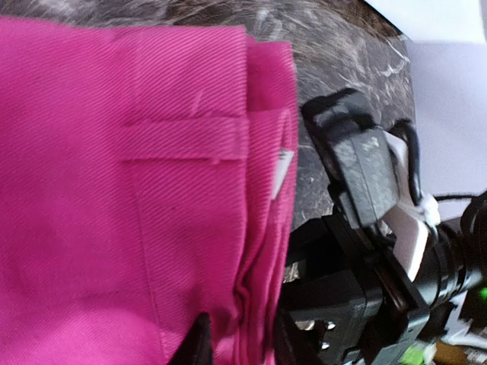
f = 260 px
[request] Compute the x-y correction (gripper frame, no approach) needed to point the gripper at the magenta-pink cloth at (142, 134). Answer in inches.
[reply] 1.4 in left; 2.6 in up
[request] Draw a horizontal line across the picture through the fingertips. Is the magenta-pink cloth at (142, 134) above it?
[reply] yes
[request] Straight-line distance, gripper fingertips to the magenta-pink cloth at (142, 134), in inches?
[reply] 3.1 in
